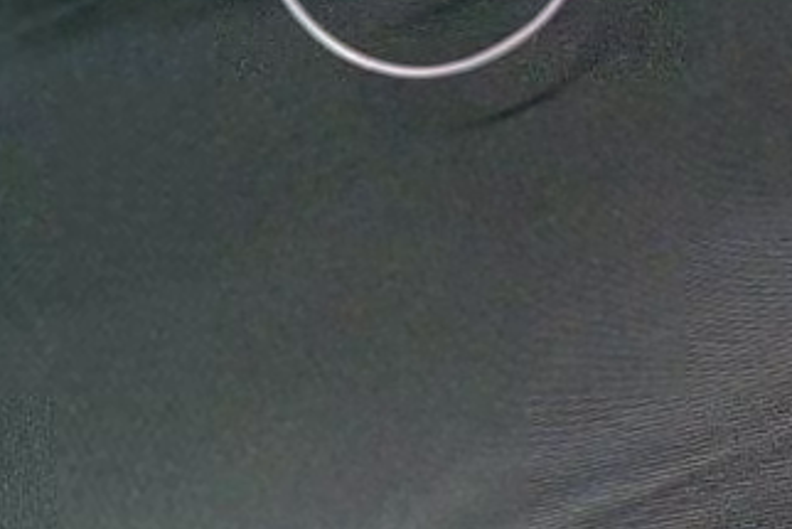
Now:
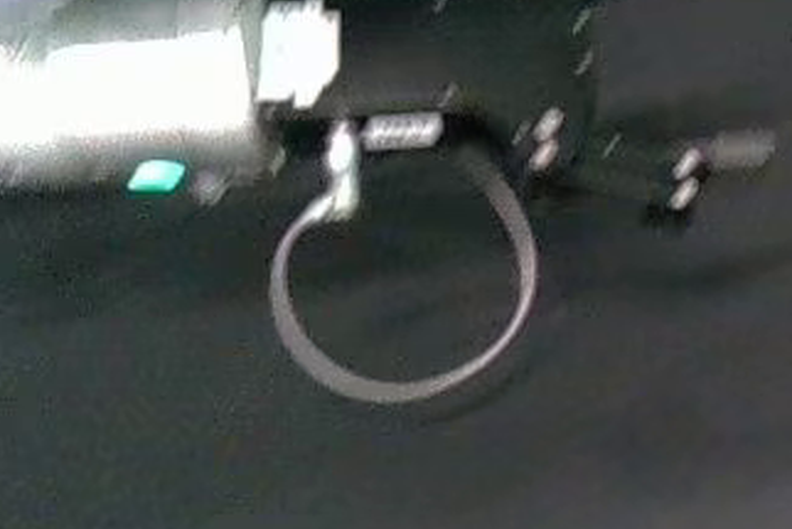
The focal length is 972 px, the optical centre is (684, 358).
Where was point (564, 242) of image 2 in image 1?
out of view
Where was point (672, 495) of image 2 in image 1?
[776, 197]
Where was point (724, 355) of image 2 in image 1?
out of view
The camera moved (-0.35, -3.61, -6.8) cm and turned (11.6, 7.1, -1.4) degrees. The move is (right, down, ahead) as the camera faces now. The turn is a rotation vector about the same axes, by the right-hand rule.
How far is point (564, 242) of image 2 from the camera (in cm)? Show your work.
Same point in image 1: out of view, so can't triangulate
Depth ≈ 40.8 cm
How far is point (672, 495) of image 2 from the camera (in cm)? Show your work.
Same point in image 1: (776, 197)
Lens distortion: small
Corrected for the turn = (776, 197) rotated by (-11.6, -7.1, 1.4) degrees = (656, 397)
Parallax in y = 397 - 495 = -98 px
Pixels from centre = 397 - 358 = 39 px
Depth = (focal length * move down - pixels from centre * move ahead) / parallax = (972 * (-3.61) - 39 * (-6.8)) / (-98) = (-3508.92 - (-265.2)) / (-98) = -3243.72 / (-98) = 33.1 cm
